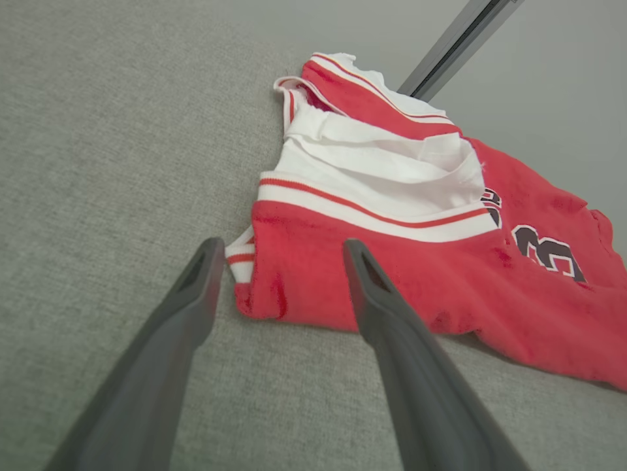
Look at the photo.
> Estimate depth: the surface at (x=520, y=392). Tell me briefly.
That's 17.9 centimeters.
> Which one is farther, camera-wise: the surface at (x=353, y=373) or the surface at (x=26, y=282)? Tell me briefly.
I think the surface at (x=353, y=373).
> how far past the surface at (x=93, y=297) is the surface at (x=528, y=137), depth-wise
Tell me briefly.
58.3 centimeters.
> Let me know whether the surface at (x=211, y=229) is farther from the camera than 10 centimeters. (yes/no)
yes
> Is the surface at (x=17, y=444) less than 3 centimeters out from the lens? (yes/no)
no
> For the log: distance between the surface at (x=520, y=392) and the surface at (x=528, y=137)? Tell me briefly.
The distance is about 68.3 centimeters.
